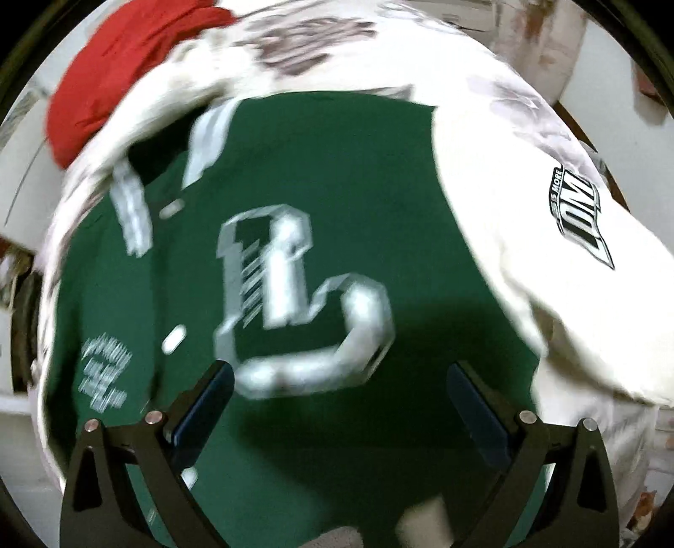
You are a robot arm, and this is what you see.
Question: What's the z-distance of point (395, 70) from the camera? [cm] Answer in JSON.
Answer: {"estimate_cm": 25.3}

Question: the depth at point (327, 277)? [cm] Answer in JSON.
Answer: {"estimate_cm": 19.2}

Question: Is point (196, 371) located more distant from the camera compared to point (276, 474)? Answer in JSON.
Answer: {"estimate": true}

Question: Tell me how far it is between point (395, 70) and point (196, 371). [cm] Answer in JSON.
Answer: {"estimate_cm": 42.5}

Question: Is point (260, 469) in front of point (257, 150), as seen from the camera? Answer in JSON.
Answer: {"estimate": true}

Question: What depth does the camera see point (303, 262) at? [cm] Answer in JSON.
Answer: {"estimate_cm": 19.8}

